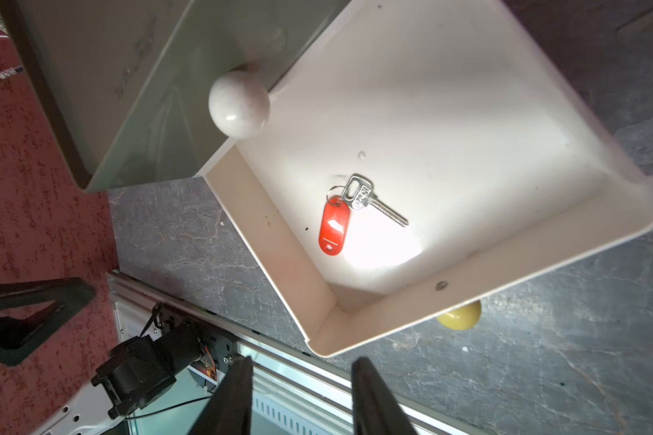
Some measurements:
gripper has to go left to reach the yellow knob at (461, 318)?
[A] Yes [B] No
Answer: [B]
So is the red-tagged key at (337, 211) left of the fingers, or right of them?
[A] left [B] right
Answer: [B]
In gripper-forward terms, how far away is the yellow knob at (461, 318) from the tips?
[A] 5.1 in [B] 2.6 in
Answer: [B]
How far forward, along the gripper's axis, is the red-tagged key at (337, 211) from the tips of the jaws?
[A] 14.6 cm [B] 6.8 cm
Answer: [A]
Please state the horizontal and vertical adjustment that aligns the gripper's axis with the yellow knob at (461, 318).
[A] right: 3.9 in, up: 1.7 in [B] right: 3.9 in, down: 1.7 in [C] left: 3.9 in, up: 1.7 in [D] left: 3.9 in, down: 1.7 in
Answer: [B]
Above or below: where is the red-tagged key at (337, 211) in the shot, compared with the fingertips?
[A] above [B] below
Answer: [A]
